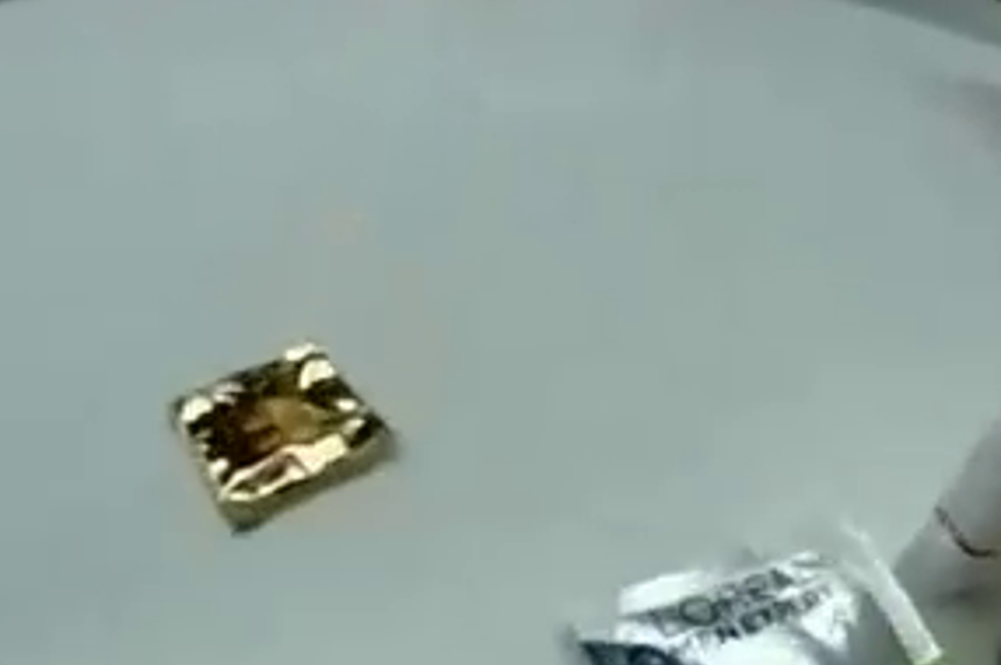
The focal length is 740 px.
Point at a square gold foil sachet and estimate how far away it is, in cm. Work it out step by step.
Pixel: (281, 428)
Opposite edges: (204, 468), (354, 393)
Apparent size = sqrt((354 - 204)**2 + (468 - 393)**2) = 168 px
Real size ~ 5.9 cm
Depth = focal length * real size / apparent size = 740 * 5.9 / 168 = 26.0 cm
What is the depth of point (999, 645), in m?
0.21
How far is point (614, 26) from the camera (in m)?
0.62
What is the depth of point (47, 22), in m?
0.59
